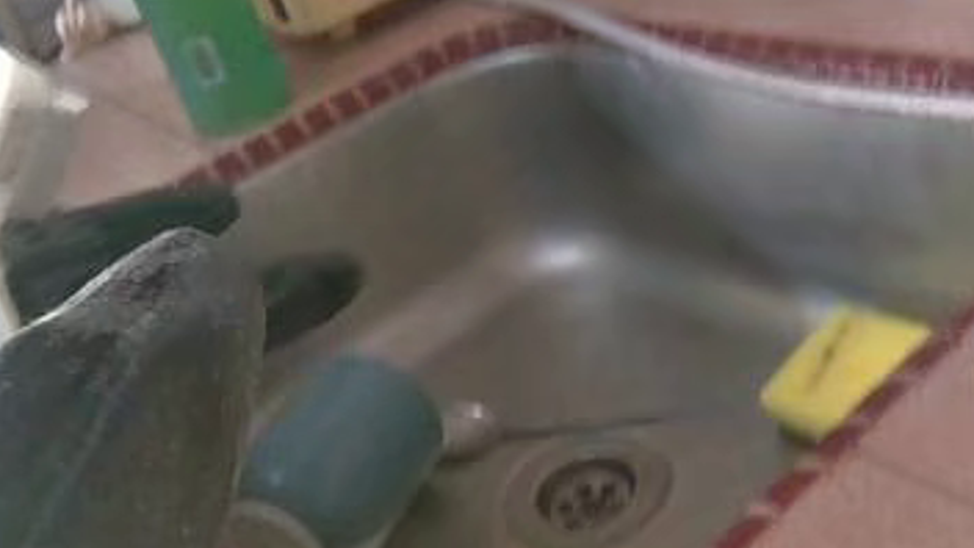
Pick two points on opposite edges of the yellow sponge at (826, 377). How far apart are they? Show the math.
Actual size ≈ 7.2 cm
Edges: (781, 423), (889, 315)
Apparent size = √((889 - 781)² + (423 - 315)²) = 153 px
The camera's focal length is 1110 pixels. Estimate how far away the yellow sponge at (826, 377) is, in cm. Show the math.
Depth = focal length × actual size / apparent size = 1110 × 7.2 / 153 = 52.2 cm
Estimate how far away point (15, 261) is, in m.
0.300
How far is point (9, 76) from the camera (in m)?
0.292
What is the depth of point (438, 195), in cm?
67.2
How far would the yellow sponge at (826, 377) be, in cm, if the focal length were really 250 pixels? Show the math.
Depth = focal length × actual size / apparent size = 250 × 7.2 / 153 = 11.8 cm
